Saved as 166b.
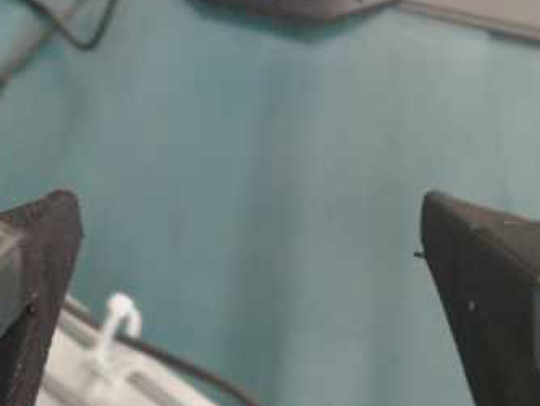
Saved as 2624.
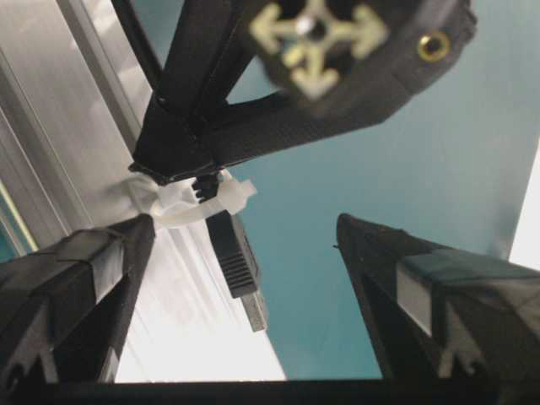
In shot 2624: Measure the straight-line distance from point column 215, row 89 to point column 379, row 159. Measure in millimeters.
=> 187
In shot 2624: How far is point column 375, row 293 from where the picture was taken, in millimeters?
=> 143
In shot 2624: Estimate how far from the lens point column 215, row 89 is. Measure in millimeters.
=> 124
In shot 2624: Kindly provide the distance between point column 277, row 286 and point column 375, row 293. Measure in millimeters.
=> 105
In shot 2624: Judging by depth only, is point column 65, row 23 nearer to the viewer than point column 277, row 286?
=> Yes.
